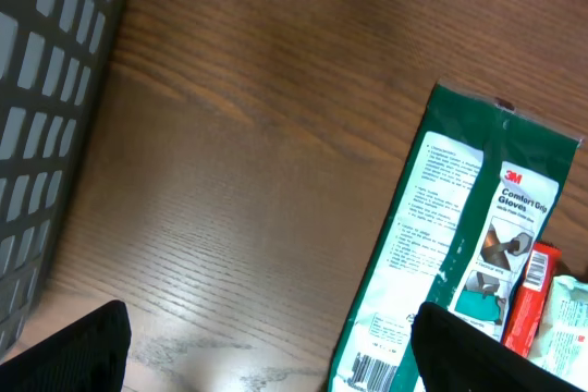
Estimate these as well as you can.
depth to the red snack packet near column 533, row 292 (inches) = 11.9
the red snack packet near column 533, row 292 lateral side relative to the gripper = right
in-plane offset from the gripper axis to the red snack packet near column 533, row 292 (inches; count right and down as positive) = (9.0, 5.3)
